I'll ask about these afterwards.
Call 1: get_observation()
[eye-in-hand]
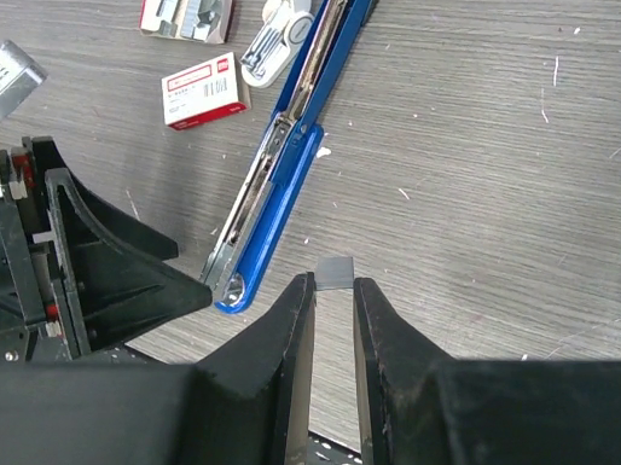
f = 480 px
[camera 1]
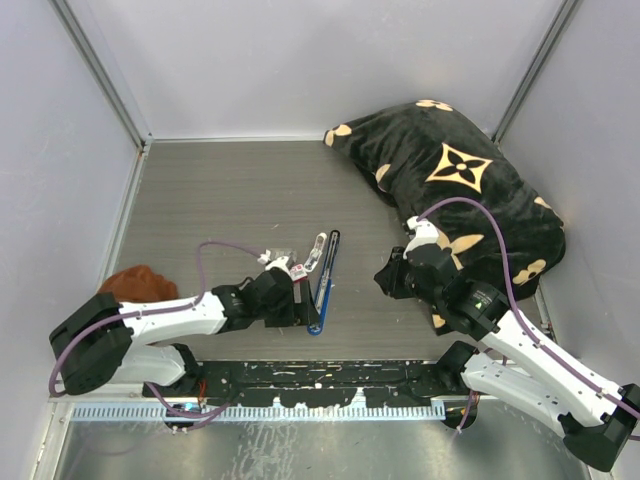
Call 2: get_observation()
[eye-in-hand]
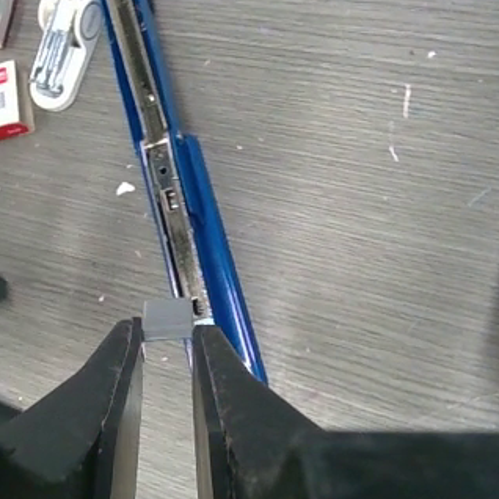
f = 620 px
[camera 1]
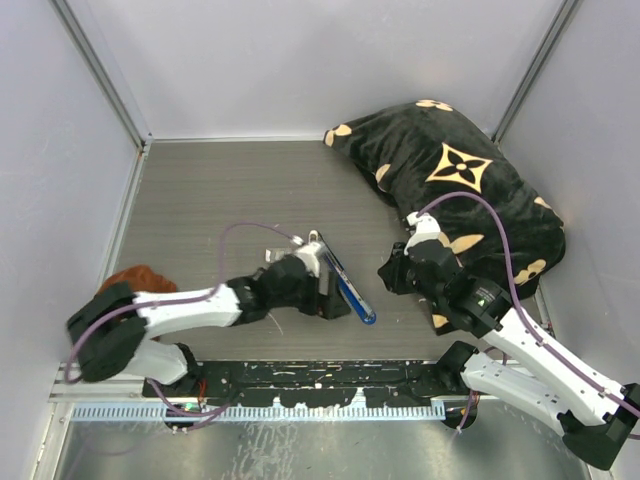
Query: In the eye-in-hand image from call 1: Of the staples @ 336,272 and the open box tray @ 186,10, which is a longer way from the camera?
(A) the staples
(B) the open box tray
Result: B
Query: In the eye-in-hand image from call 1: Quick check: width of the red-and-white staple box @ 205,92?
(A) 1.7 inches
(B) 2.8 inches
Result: A
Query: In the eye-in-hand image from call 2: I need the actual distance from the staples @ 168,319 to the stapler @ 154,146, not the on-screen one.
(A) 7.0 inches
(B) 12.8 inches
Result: A
